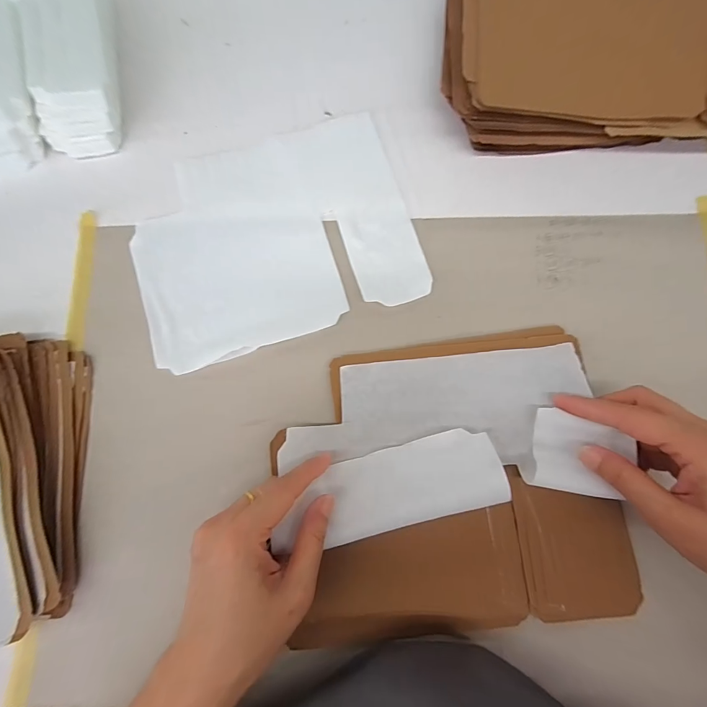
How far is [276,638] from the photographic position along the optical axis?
0.20 metres

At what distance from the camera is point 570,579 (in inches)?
9.86

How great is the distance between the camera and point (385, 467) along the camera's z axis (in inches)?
9.94

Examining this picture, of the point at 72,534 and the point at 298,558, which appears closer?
the point at 298,558

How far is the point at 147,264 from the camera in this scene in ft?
1.01

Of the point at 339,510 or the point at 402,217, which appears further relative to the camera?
the point at 402,217

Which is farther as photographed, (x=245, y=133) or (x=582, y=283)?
(x=245, y=133)

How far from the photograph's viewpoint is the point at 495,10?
0.30 metres

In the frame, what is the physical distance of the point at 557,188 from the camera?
314 millimetres

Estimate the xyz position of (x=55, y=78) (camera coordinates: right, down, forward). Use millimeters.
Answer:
(-240, -222, 291)

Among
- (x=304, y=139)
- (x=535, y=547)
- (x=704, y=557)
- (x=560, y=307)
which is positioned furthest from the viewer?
(x=304, y=139)

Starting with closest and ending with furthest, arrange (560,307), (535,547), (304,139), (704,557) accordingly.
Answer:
(704,557), (535,547), (560,307), (304,139)

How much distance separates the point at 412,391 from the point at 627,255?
0.21m

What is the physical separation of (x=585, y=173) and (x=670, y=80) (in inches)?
3.05

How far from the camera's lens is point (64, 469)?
0.28 metres

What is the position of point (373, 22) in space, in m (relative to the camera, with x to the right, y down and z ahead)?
(0.019, -0.314, 0.342)

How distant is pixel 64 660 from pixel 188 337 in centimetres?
24.6

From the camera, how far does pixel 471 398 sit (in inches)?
10.82

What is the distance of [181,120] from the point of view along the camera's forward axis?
13.29 inches

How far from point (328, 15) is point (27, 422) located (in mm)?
451

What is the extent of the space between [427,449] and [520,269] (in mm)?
171

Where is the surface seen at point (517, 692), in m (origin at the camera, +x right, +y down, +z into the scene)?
(0.094, 0.195, 0.207)

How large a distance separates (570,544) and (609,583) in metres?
0.04
